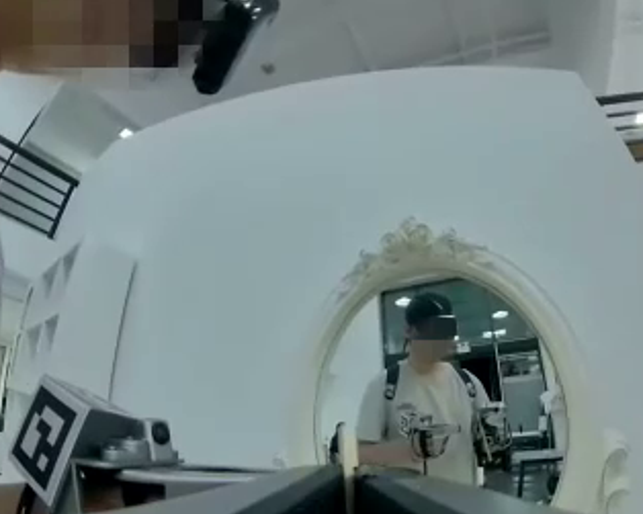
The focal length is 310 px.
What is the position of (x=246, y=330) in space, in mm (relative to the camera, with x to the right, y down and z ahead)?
(-190, 182, 753)

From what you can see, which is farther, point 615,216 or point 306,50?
point 306,50

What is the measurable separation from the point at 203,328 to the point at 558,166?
3.165 ft

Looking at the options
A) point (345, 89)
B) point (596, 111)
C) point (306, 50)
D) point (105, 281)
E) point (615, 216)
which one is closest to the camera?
point (615, 216)

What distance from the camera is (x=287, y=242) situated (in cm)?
80.6

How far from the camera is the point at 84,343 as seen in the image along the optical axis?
1.023m

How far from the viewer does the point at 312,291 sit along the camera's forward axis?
690mm

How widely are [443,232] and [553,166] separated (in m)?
0.281

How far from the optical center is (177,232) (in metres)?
1.177

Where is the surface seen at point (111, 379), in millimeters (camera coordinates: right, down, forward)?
(-864, 465, 1065)

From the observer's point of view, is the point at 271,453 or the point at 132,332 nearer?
the point at 271,453

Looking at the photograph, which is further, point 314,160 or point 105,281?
point 105,281

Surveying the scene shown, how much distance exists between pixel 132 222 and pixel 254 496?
1749mm

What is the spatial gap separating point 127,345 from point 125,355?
0.041m

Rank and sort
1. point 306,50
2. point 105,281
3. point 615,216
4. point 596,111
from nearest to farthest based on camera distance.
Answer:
point 615,216 < point 596,111 < point 105,281 < point 306,50

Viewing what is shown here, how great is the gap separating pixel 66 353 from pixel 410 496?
1.348 m

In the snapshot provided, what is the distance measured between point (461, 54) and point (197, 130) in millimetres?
4362

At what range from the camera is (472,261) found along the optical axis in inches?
20.11

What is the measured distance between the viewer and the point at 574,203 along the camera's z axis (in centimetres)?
48.1

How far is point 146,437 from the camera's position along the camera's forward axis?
180 mm

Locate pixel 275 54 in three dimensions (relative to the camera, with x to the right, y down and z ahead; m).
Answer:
(-0.688, -2.957, 4.221)

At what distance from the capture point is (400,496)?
74mm

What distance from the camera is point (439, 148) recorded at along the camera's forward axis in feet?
2.268
